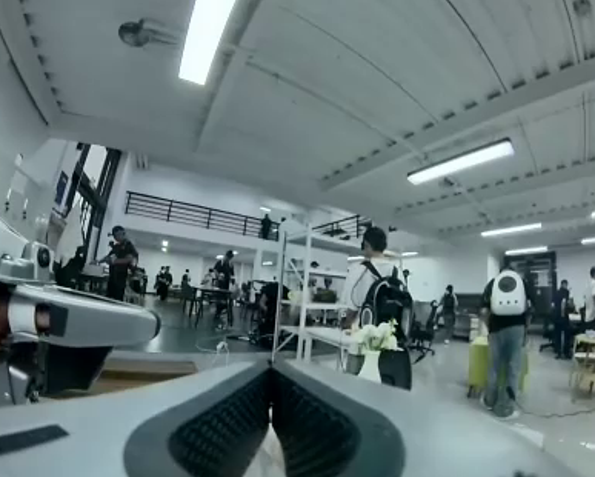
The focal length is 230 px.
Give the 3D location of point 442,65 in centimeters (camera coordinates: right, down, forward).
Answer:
(113.5, -133.4, 139.5)

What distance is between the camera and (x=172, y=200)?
4487 mm

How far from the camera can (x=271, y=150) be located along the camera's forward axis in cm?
280.2

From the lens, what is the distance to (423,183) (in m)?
3.252

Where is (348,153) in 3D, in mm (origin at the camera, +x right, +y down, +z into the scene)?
(637, -1059, 2758)

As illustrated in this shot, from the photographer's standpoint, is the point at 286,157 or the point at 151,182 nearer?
the point at 286,157

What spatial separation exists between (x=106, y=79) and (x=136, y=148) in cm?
85.7

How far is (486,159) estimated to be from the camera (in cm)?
184.5

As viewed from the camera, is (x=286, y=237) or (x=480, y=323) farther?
(x=480, y=323)

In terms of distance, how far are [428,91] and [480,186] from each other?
2184 mm

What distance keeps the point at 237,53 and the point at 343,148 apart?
171.6 centimetres

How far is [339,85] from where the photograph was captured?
1.768 metres

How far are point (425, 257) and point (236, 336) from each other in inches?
175.57

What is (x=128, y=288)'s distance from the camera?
3.141 meters

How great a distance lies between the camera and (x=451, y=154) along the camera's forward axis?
7.765 ft

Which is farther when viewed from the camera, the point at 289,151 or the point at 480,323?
the point at 480,323

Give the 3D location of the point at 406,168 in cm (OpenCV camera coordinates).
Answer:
(147.1, -93.9, 290.7)

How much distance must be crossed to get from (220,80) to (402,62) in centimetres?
142.9

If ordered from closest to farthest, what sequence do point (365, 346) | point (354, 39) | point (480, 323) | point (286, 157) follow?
point (365, 346) → point (354, 39) → point (286, 157) → point (480, 323)

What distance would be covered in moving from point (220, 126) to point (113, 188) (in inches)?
153.72

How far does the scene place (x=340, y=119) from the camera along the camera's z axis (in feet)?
7.169

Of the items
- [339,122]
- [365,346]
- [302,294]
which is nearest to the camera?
[365,346]

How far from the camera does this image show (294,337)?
2818 mm
